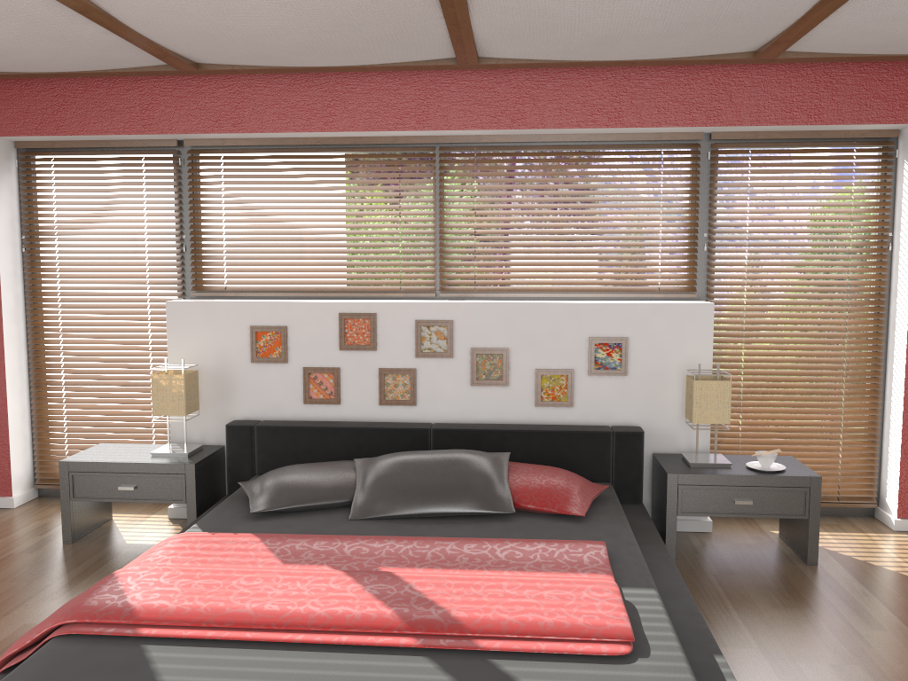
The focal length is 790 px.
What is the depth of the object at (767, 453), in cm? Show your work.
Opposite edges: (754, 453), (779, 451)
True size ≈ 11.9 cm
Size in the image = √((779 - 754)² + (453 - 451)²) = 25 px
Distance from the camera = focal length · true size / size in the image = 790 · 11.9 / 25 = 376.0 cm
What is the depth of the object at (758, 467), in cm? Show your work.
Opposite edges: (745, 465), (785, 468)
True size ≈ 19.3 cm
Size in the image = √((785 - 745)² + (468 - 465)²) = 40 px
Distance from the camera = focal length · true size / size in the image = 790 · 19.3 / 40 = 381.2 cm
